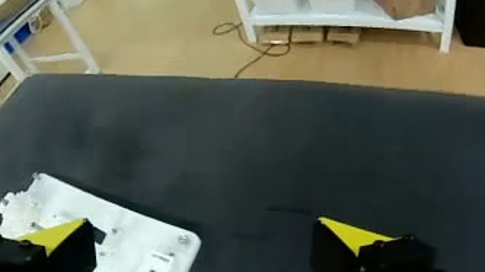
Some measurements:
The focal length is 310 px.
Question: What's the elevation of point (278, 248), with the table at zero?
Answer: roughly 0.000 m

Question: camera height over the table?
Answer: roughly 0.270 m

